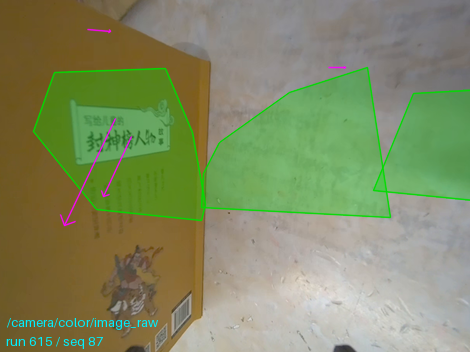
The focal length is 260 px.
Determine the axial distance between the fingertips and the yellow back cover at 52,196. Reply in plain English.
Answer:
Projected onto the approach axis, the distance from the fingertips to the yellow back cover at 52,196 comes to 4.3 centimetres.
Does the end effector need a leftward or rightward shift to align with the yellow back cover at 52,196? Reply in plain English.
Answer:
With respect to the fingers, the yellow back cover at 52,196 is located on the left.
